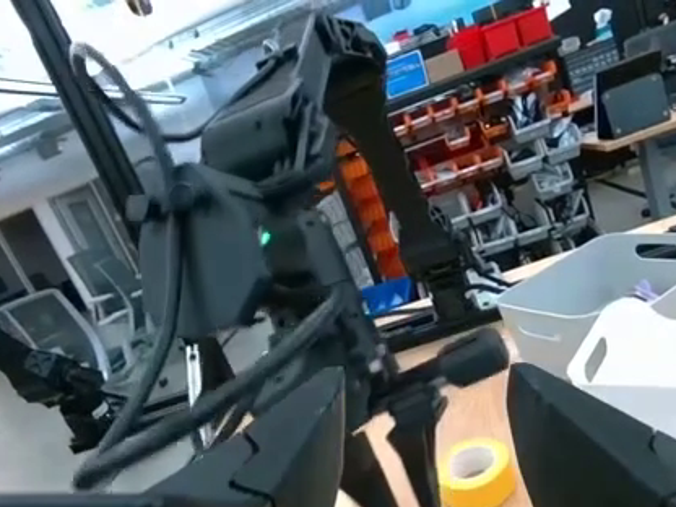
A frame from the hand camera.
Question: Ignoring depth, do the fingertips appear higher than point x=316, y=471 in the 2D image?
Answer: yes

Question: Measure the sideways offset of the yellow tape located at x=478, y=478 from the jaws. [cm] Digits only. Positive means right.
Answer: +7.0

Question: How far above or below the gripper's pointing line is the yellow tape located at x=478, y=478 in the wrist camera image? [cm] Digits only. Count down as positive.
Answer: +21.9

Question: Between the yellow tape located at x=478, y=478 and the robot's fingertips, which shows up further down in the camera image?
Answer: the yellow tape located at x=478, y=478

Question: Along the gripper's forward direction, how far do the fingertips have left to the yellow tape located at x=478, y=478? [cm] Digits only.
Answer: 23.3

